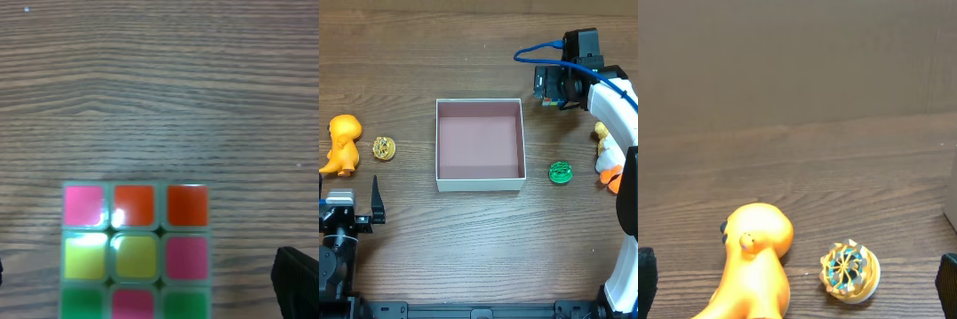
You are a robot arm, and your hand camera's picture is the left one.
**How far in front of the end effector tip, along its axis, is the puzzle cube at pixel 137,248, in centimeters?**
Still 0.9 cm.

